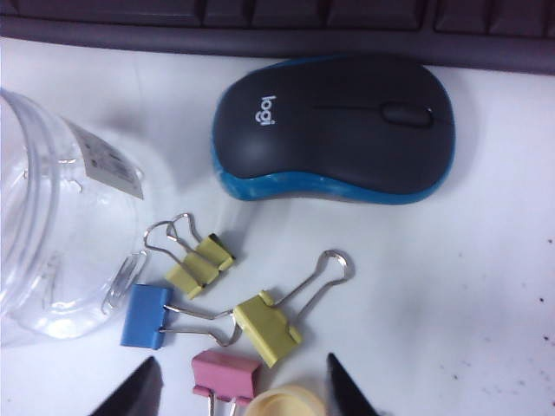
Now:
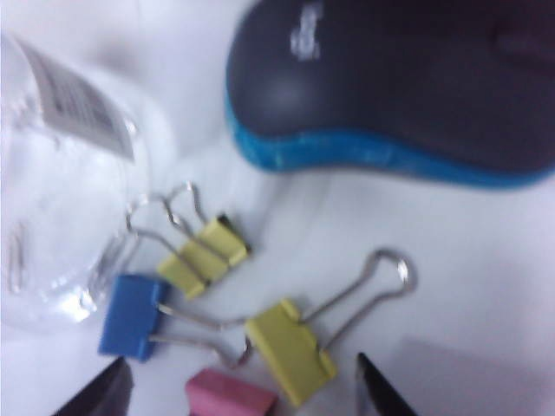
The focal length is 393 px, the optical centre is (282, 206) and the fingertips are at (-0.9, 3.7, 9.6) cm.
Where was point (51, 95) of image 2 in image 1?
[92, 156]
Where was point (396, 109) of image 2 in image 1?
[328, 157]
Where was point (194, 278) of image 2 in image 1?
[194, 282]
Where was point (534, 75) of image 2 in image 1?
[410, 131]
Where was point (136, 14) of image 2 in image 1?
[138, 84]
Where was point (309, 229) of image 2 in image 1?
[277, 239]
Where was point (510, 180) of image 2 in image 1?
[403, 199]
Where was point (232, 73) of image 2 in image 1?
[217, 135]
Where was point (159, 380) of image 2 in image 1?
[169, 361]
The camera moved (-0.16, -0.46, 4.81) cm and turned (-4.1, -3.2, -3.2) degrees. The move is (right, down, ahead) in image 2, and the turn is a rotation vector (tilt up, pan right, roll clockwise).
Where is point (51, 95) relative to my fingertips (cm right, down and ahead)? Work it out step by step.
Same point in image 1: (92, 156)
Lens distortion: small
With the camera's turn undone = (92, 156) rotated by (4.1, 3.2, 3.2) degrees = (120, 119)
Parallax in x = 120 - 51 = 69 px
Pixels from centre = 120 - 282 = -162 px
Depth = (focal length * move right - pixels from centre * move ahead) / parallax = (393 * (-0.16) - (-162) * 4.81) / 69 = (-62.88 - (-779.22)) / 69 = 716.34 / 69 = 10.4 cm
Right of the camera = (x - centre x) * depth / focal length = (51 - 282) * 10.4 / 393 = -6.1 cm
Down from the camera = (y - centre y) * depth / focal length = (95 - 206) * 10.4 / 393 = -2.9 cm
Offset = (right, down, depth) - fingertips = (-6.1, -2.9, 10.4) - (-0.9, 3.7, 9.6) = (-5.2, -6.6, 0.8) cm
Between the fingers? no
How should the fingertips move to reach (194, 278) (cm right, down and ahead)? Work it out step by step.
Same point in image 1: (194, 282)
Lens distortion: small
With the camera's turn undone = (194, 282) rotated by (4.1, 3.2, 3.2) degrees = (214, 248)
Parallax in y = 248 - 278 = -30 px
Pixels from centre = 248 - 206 = 42 px
Depth = (focal length * move down - pixels from centre * move ahead) / parallax = (393 * (-0.46) - 42 * 4.81) / (-30) = (-180.78 - 202.02) / (-30) = -382.8 / (-30) = 12.8 cm
Right of the camera = (x - centre x) * depth / focal length = (194 - 282) * 12.8 / 393 = -2.9 cm
Down from the camera = (y - centre y) * depth / focal length = (278 - 206) * 12.8 / 393 = 2.3 cm
Offset = (right, down, depth) - fingertips = (-2.9, 2.3, 12.8) - (-0.9, 3.7, 9.6) = (-2.0, -1.4, 3.2) cm
Between the fingers? no
